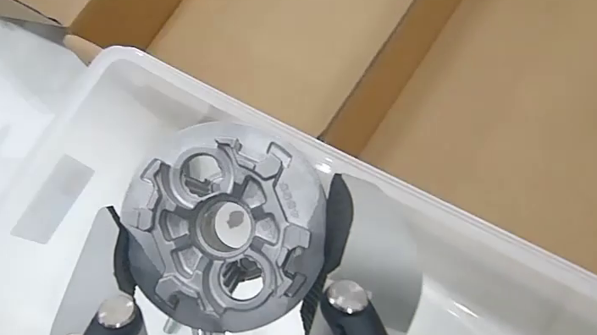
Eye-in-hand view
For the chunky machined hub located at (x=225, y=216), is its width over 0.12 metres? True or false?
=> false
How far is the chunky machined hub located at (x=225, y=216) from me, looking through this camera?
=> The chunky machined hub located at (x=225, y=216) has a depth from the camera of 11.2 centimetres.
